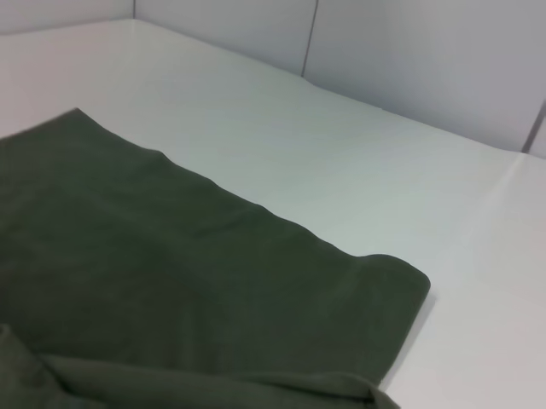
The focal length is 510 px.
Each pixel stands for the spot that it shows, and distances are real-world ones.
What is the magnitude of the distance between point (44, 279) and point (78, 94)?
0.370 meters

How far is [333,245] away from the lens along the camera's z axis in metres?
0.485

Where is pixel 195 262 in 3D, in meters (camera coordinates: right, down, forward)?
(-0.068, 0.047, 0.430)

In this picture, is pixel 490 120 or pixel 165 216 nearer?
pixel 165 216

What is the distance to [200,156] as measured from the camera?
0.595 m

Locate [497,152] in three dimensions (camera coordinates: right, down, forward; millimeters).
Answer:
(322, -78, 765)

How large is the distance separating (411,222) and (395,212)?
0.073 feet

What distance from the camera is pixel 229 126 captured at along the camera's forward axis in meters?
0.680

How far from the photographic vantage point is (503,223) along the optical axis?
58.0cm

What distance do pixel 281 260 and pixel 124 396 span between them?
0.603ft

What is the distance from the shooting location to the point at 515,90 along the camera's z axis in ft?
2.437

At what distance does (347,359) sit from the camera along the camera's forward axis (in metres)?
0.365

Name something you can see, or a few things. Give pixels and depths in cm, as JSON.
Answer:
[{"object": "shirt", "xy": [171, 290], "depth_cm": 39.7}]

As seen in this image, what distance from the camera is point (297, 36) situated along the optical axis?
2.807 feet

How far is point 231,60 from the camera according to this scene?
921 mm

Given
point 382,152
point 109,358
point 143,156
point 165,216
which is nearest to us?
point 109,358

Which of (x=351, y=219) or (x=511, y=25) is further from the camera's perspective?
(x=511, y=25)

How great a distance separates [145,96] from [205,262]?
1.213ft
